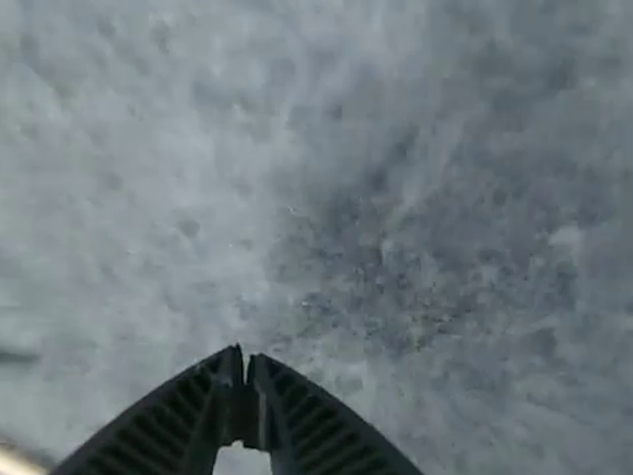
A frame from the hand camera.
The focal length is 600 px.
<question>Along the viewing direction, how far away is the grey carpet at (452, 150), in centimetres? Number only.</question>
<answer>17</answer>
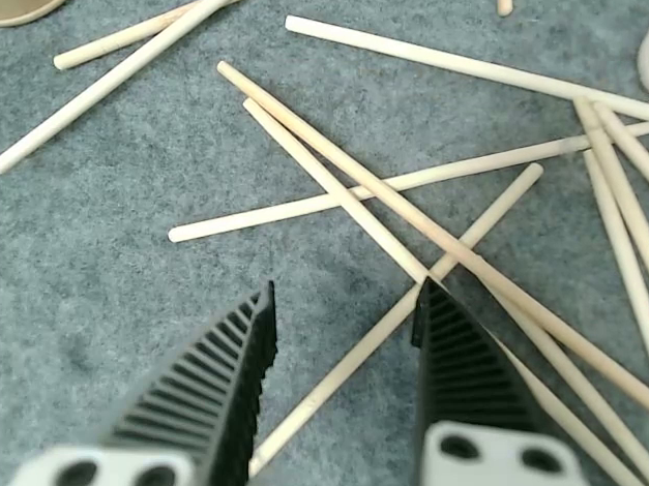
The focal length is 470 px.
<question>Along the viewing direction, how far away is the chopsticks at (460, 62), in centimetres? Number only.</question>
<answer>17</answer>
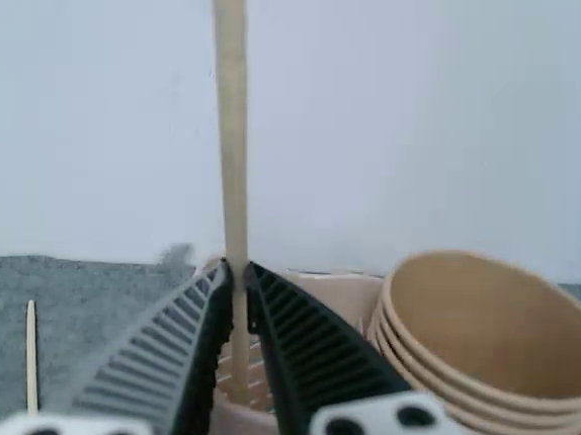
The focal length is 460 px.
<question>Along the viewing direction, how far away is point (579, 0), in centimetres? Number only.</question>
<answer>36</answer>
